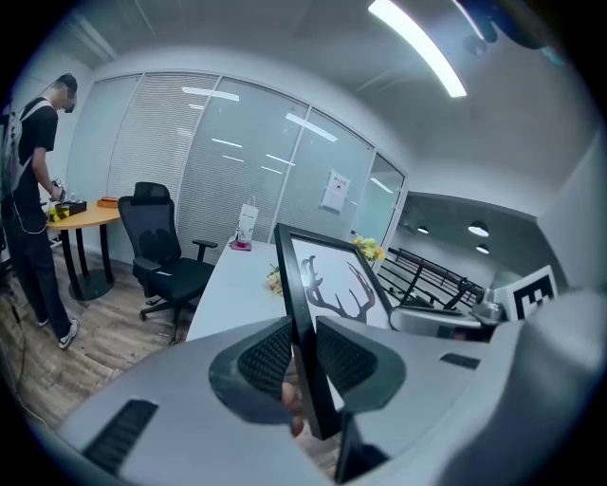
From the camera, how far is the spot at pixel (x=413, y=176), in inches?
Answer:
Somewhere near 84.8 in.
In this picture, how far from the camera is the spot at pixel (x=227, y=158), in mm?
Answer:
Its depth is about 1265 mm.
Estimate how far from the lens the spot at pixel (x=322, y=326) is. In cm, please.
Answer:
The camera is 9.6 cm from the spot at pixel (x=322, y=326).
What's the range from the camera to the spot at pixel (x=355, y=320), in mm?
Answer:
I'd say 129 mm.
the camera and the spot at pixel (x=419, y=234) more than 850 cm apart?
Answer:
Nope
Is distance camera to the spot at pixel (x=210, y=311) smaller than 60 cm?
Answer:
Yep
